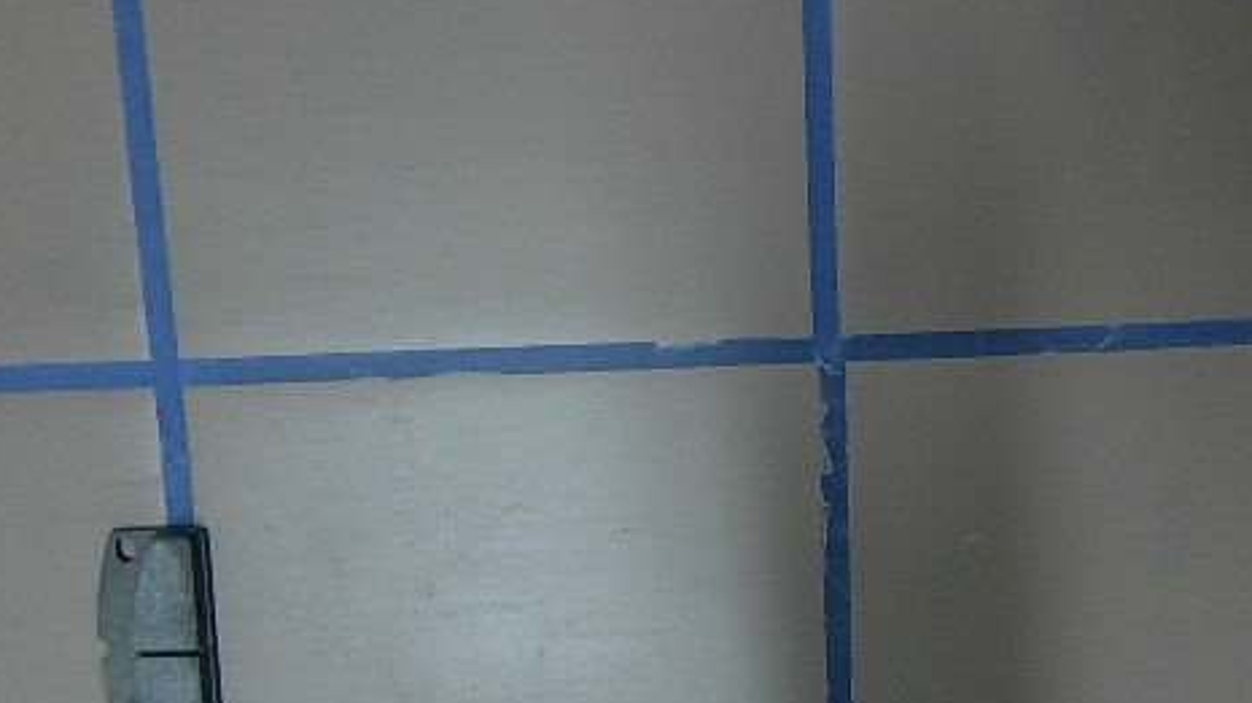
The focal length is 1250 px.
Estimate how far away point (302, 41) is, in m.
0.44
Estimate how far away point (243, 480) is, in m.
0.46
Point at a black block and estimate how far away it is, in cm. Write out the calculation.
Location: (162, 642)
Endpoints: (104, 649), (217, 640)
Size in pixels = √((217 - 104)² + (649 - 640)²) = 113 px
Physical size ≈ 4.2 cm
Depth = focal length · physical size / size in pixels = 1250 · 4.2 / 113 = 46.5 cm
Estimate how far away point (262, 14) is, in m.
0.44
